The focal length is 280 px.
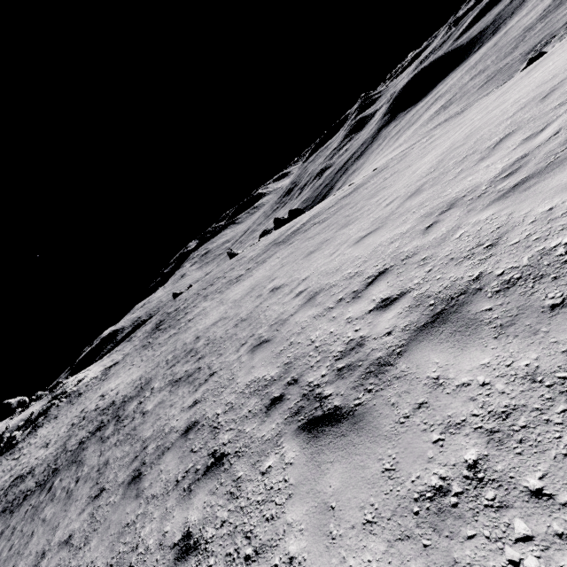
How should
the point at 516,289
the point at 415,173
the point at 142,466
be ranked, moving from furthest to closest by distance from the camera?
the point at 415,173
the point at 142,466
the point at 516,289

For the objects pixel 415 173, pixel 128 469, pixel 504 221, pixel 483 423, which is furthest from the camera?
pixel 415 173

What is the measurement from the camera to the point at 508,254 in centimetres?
293

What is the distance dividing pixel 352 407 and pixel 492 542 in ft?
5.34

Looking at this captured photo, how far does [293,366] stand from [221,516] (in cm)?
220

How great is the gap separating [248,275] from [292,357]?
16.0m

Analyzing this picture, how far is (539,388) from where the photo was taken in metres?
1.82

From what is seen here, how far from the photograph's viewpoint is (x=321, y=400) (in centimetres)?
361

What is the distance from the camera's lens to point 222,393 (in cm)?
644

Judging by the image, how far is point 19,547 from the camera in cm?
933

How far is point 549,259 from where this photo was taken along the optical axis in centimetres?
249

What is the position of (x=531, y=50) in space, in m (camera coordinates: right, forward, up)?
(45.17, 51.72, 42.43)

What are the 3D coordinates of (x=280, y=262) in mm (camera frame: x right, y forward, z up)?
(-172, 15688, 1152)

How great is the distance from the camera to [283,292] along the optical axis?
982cm

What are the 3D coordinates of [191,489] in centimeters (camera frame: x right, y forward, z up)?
(-141, 436, -317)

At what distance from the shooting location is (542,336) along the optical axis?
2055mm

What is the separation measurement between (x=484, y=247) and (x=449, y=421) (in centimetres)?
226

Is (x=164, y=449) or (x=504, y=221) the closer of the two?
(x=504, y=221)

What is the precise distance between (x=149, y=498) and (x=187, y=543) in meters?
2.29

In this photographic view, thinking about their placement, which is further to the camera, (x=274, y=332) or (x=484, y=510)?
(x=274, y=332)

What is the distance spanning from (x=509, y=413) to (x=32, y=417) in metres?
55.4

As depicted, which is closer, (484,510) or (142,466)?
(484,510)

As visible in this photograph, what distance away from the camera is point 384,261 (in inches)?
217
